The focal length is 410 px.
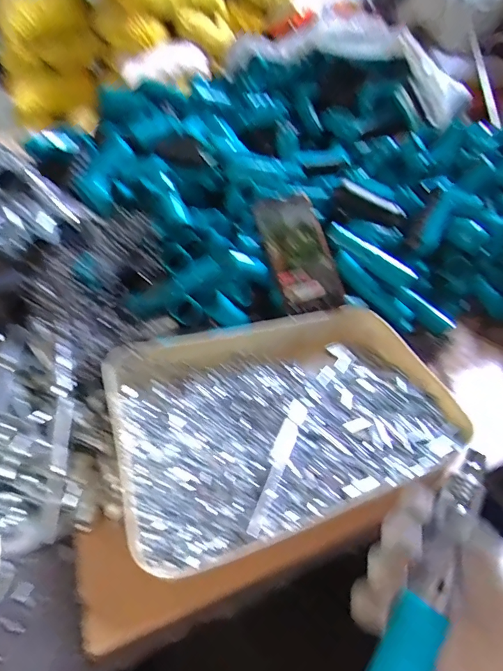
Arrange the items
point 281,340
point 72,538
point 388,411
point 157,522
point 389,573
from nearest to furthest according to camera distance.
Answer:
point 389,573 < point 157,522 < point 72,538 < point 388,411 < point 281,340

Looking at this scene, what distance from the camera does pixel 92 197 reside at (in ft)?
2.084

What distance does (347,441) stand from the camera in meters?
0.385

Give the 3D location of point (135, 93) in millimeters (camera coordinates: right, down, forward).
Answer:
(-209, -435, 736)

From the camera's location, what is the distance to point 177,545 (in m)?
0.308

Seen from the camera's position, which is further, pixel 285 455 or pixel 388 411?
pixel 388 411

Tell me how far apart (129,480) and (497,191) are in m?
0.655

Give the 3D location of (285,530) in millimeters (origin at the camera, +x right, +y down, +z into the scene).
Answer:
(27, 153, 321)

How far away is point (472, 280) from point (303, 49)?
1.855 ft

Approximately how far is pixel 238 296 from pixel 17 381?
0.838 feet

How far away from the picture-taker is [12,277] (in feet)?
1.606

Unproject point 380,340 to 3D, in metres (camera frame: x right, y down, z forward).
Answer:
(0.157, 0.006, 0.496)

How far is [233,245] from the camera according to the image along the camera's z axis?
0.506 metres

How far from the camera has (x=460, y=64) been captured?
2294 millimetres

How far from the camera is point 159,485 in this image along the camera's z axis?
341 mm

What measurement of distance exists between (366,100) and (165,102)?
1.246 ft

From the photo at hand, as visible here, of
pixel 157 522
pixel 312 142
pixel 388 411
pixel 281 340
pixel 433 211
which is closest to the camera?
pixel 157 522

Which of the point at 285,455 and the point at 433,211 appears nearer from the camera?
the point at 285,455

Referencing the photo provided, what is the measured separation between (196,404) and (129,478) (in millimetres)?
108

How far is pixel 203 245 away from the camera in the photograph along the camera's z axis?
0.513 m

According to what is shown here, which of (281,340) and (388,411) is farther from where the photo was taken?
(281,340)

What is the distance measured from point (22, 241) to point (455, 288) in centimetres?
61.2

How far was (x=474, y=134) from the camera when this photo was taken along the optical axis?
772 mm
